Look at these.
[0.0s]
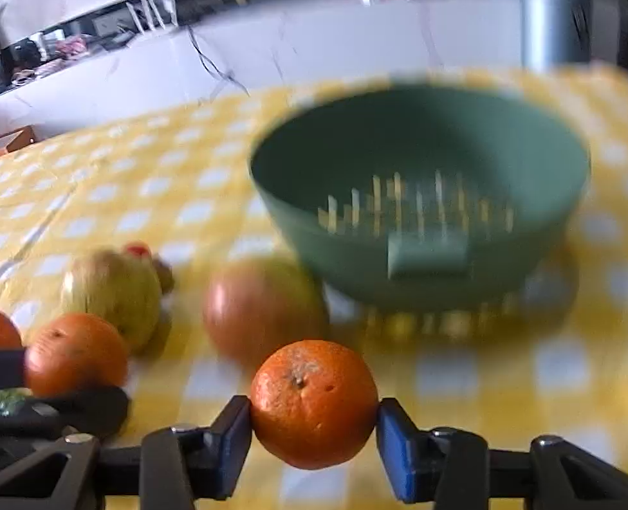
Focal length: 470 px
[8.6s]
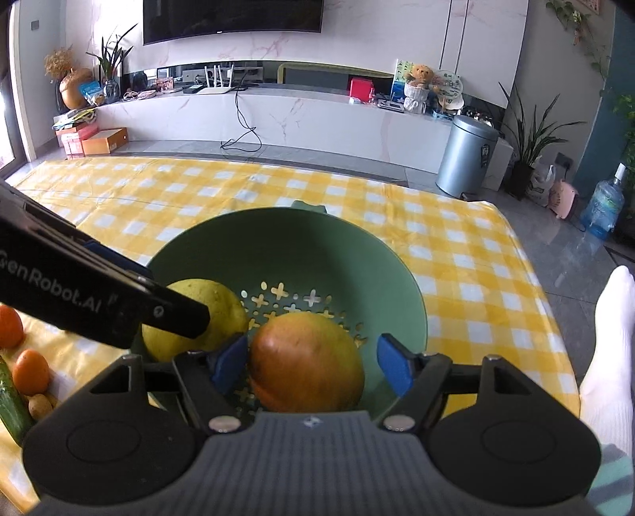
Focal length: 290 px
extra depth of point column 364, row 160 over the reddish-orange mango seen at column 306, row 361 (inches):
57
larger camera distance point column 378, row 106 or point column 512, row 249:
point column 378, row 106
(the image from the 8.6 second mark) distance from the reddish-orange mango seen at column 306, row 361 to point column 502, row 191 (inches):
75
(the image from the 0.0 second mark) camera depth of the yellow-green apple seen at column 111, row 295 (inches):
10
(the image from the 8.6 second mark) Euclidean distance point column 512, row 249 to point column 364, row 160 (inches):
52
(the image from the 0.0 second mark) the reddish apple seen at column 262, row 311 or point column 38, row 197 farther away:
point column 38, row 197
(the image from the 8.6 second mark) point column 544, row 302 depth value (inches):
12
